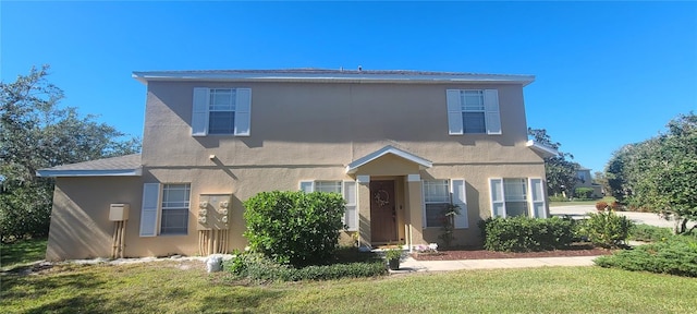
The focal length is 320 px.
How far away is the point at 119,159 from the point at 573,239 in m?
14.8

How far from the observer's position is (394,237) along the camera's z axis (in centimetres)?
1045

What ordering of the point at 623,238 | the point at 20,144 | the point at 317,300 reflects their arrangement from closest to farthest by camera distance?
the point at 317,300 → the point at 623,238 → the point at 20,144

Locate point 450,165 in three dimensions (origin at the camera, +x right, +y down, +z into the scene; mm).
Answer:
(3395, 272, 10602)

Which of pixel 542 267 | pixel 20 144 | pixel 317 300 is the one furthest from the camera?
pixel 20 144

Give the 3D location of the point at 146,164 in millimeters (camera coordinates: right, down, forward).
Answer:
(-6218, 218, 9789)

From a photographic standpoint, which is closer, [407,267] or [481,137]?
[407,267]

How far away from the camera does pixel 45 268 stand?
8.14 metres

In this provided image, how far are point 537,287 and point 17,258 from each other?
1367 centimetres

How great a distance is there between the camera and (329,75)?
34.9 feet

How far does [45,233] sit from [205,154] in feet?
34.4

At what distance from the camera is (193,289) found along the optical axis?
19.7 feet

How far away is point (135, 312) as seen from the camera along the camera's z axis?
490 centimetres

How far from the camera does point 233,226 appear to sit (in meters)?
9.72

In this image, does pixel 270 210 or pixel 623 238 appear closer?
pixel 270 210

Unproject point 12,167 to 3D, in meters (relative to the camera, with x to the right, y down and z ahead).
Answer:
(-14.37, 0.44, 13.60)

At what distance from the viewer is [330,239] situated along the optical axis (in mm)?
7742

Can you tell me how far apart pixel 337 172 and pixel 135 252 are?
639 cm

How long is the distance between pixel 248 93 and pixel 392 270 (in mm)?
7105

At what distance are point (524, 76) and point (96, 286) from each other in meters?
13.1

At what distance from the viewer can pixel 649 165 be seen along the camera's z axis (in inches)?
649

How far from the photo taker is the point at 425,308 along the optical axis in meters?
4.78
